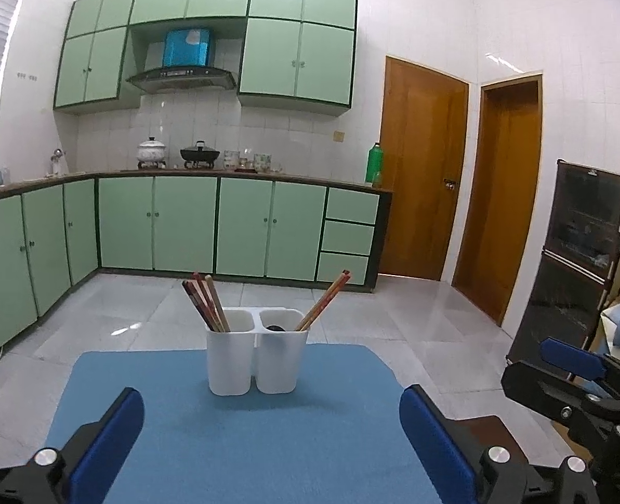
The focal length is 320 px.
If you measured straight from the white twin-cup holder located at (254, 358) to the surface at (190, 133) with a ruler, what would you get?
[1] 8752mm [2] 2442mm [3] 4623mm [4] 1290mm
2
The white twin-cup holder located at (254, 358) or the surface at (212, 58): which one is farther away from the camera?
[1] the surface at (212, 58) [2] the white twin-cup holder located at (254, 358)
1
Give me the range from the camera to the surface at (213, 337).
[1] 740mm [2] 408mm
2
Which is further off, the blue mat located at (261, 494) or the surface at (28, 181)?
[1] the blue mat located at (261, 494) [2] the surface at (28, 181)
2
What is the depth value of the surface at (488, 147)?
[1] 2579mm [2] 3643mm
1
